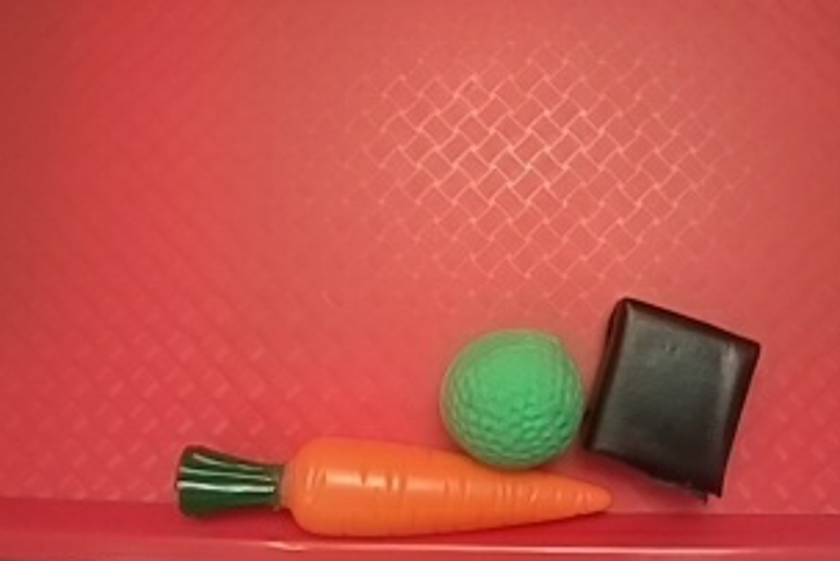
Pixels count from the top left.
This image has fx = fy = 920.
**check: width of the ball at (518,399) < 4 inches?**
yes

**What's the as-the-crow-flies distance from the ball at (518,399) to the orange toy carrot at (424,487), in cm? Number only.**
3.8

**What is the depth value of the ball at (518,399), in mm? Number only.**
265

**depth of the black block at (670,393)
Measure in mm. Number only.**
271

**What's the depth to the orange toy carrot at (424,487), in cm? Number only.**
26.7

